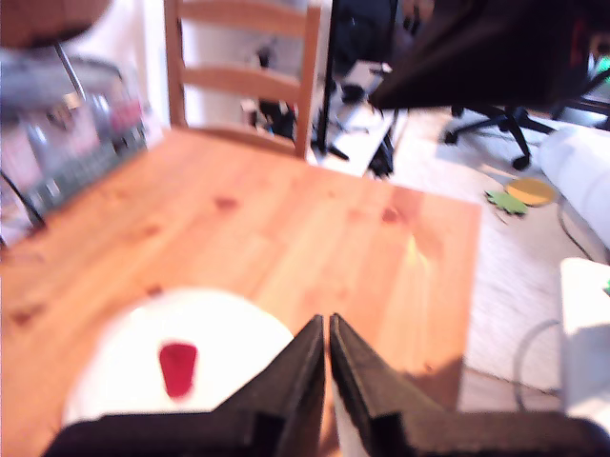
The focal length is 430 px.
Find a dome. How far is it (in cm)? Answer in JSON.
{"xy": [181, 381], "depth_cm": 30.0}
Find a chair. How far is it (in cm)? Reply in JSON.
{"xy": [243, 71], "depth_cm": 82.3}
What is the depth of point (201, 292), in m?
0.423
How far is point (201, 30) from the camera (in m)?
0.950
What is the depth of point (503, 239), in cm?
177.8
